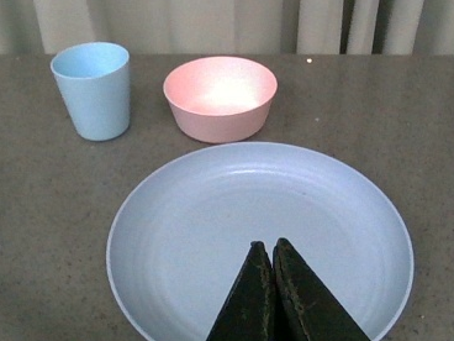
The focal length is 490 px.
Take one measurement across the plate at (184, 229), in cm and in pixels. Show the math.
Real size ≈ 22.1 cm
Edge pixels: (108, 267), (406, 229)
Size in pixels = sqrt((406 - 108)^2 + (267 - 229)^2) = 300 px
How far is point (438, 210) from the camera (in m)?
0.43
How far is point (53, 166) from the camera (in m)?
0.48
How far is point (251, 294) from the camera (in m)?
0.08
